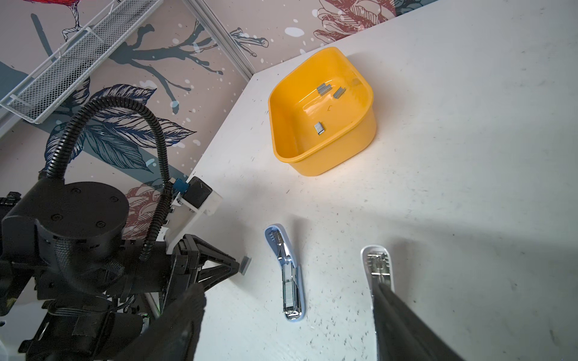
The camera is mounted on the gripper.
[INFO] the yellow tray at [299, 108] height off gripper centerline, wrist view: 1 cm up
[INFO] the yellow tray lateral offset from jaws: 3 cm to the right
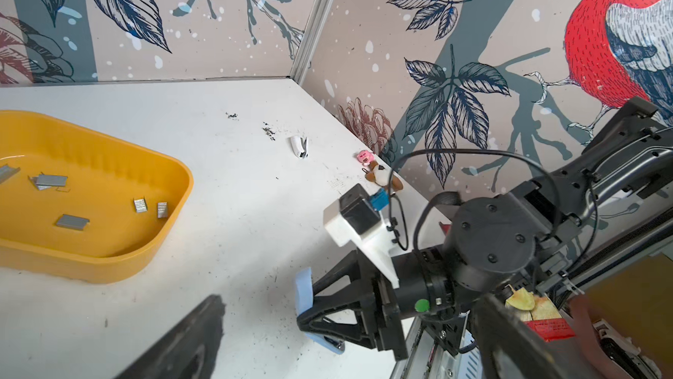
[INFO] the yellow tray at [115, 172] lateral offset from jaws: 34 cm to the left
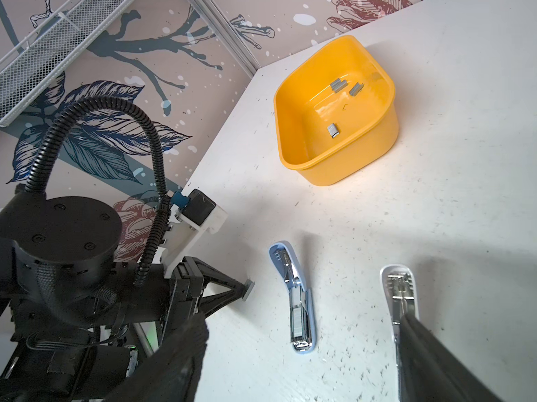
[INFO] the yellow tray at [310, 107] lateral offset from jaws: 2 cm to the right
